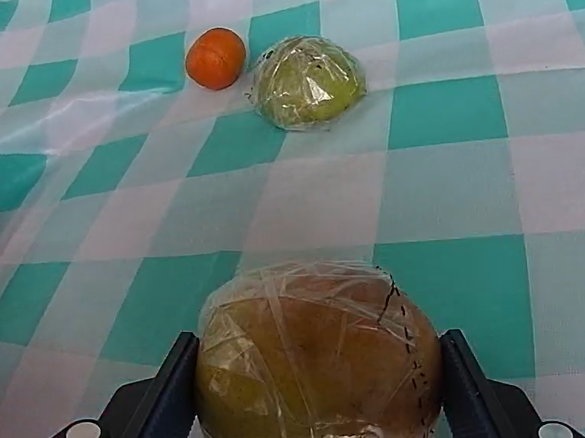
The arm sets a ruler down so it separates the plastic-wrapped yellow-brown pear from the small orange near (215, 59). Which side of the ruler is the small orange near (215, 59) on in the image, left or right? left
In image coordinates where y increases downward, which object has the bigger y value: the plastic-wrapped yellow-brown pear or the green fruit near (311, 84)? the plastic-wrapped yellow-brown pear
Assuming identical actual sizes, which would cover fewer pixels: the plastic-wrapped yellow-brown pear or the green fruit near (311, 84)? the green fruit
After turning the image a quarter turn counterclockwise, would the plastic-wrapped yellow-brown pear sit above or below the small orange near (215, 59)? above
